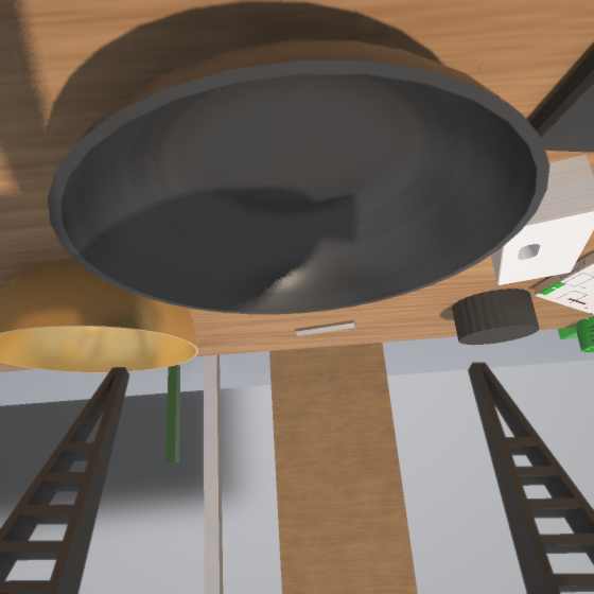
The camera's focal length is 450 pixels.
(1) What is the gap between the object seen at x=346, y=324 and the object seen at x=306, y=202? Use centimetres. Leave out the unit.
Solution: 15.1
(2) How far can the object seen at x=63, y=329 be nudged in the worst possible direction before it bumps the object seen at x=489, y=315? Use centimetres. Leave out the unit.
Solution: 19.4
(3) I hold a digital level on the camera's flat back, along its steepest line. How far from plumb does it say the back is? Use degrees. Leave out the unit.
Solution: 20
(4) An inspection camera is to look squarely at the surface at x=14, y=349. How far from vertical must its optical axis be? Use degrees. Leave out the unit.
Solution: 81
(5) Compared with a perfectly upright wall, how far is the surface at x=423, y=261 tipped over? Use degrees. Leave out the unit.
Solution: 32
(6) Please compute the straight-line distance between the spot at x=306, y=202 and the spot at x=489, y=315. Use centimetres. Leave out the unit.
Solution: 19.6
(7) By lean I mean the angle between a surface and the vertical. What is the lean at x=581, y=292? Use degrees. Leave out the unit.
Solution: 70
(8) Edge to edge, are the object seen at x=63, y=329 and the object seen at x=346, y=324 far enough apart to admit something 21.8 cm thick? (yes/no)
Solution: No
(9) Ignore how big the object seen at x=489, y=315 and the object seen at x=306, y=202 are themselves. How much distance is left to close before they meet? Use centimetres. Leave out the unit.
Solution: 14.3
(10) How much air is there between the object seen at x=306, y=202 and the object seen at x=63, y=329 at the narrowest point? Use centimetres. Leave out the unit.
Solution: 3.5
